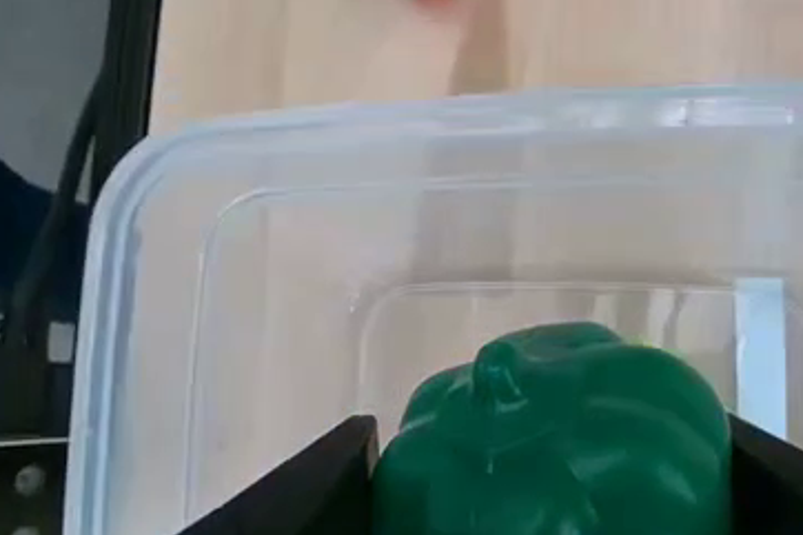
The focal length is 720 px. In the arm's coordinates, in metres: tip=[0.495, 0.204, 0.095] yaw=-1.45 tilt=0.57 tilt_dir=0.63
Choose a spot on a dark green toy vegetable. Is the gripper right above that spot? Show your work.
Dark green toy vegetable: at (551, 529)
Spot straight below the gripper: (549, 445)
Error right in the picture ≈ 0.006 m
Error up in the picture ≈ -0.009 m
Picture right, in the arm's axes = (cos(yaw), sin(yaw)) = (cos(-1.45), sin(-1.45)) = (0.121, -0.993)
Picture up, in the arm's axes = (-sin(yaw), cos(yaw)) = (0.993, 0.121)
Move = error right × picture right + error up × picture up = 0.006 × (0.121, -0.993) + (-0.009) × (0.993, 0.121) = (-0.008, -0.007) m
Target = tip + move = (0.495, 0.204) + (-0.008, -0.007) = (0.487, 0.197) m
Distance to move = √((-0.008)² + (-0.007)²) = 0.011 m
Lined up (within 0.02 m)? 0.011 < 0.02, so yes
